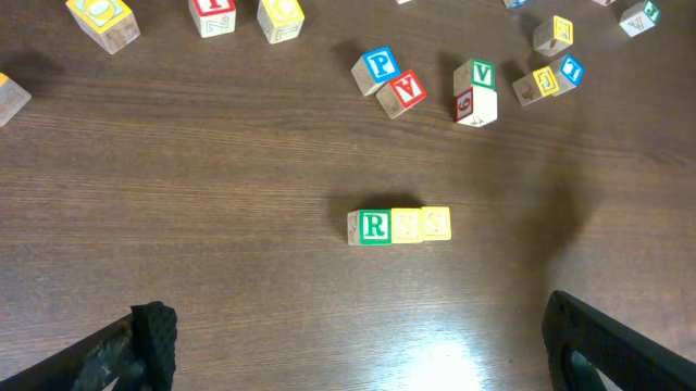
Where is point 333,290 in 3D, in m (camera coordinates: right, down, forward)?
(-0.013, 0.084, 0.315)

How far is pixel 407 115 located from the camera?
36.7 centimetres

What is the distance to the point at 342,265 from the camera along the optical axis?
0.321 m

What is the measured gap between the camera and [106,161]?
10.57 inches

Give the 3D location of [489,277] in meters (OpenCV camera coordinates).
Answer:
(0.150, 0.086, 0.373)

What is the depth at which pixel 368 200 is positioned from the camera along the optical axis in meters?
0.338

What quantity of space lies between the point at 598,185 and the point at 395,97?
31.1 cm

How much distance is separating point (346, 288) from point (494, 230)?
0.589ft

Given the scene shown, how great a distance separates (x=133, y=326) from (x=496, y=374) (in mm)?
377

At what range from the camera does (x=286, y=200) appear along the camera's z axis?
0.312 meters

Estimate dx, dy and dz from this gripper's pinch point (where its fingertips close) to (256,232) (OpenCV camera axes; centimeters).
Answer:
(-7.7, -0.3, 20.4)

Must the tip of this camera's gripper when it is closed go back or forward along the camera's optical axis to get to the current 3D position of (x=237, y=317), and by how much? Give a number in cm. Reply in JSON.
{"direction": "forward", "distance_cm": 19.0}

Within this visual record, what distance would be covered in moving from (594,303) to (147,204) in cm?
49.0

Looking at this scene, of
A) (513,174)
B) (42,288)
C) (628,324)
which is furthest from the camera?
(628,324)

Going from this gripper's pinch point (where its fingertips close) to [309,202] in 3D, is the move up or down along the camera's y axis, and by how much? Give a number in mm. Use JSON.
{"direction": "up", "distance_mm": 28}

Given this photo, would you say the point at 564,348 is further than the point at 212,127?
No

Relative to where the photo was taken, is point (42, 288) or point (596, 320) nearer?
point (596, 320)

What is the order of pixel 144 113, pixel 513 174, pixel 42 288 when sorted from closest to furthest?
pixel 42 288, pixel 144 113, pixel 513 174

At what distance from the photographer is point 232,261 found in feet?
0.949

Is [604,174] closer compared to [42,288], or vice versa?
[42,288]

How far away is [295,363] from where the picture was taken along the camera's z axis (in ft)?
0.967

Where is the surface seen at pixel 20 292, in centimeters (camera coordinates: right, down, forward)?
(-22.5, 6.6, 24.0)

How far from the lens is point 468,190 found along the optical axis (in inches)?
14.95

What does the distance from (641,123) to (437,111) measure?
1.130 feet

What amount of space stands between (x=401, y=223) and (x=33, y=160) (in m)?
0.286

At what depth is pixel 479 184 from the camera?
0.386 meters

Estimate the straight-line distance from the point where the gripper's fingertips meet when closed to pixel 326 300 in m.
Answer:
0.225
